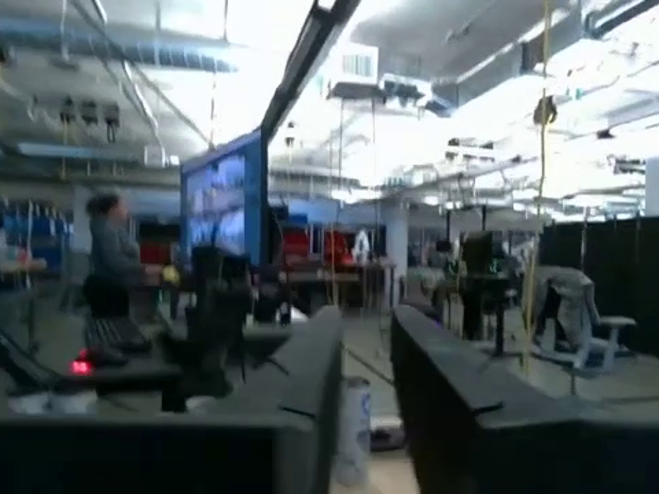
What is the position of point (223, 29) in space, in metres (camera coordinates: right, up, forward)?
(-0.962, 1.965, 4.013)

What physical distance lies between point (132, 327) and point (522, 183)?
5164 mm

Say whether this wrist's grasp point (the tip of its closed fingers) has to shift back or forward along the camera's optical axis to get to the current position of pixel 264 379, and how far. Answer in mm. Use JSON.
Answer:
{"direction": "back", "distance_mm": 41}

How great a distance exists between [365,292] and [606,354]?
270.9 centimetres

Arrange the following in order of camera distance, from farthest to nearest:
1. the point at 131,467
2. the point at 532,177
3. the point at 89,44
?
1. the point at 532,177
2. the point at 89,44
3. the point at 131,467

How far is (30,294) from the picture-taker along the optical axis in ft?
14.417

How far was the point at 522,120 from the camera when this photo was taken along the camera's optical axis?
5243 millimetres

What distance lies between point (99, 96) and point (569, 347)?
5.138 m

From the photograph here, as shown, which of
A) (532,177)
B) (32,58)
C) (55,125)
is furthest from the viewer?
(532,177)

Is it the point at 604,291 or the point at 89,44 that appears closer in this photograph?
the point at 89,44

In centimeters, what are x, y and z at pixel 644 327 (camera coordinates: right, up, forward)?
(350.1, -89.4, 497.5)

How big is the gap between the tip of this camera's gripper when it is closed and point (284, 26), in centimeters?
439.3

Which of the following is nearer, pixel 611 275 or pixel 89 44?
pixel 89 44

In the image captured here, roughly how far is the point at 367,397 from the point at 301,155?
4777 mm

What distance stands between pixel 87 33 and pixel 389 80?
281.8 cm

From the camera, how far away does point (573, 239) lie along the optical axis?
549.5cm

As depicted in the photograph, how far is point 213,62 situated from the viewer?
4.085 metres

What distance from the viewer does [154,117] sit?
4.974 meters

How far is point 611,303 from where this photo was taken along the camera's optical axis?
519.1cm

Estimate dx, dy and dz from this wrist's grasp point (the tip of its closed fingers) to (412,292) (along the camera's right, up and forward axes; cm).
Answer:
(100.9, -54.7, 540.2)

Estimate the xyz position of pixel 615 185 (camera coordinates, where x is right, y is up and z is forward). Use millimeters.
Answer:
(3297, 703, 5170)

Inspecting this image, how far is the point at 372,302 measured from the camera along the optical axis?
5.472 meters

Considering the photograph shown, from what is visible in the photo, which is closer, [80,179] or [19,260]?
[19,260]

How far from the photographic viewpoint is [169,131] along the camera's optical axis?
16.671 ft

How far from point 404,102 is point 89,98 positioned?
341.3 centimetres

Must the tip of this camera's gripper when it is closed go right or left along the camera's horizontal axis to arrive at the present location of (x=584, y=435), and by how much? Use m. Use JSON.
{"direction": "right", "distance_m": 0.017}

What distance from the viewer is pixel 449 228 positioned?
553.7 cm
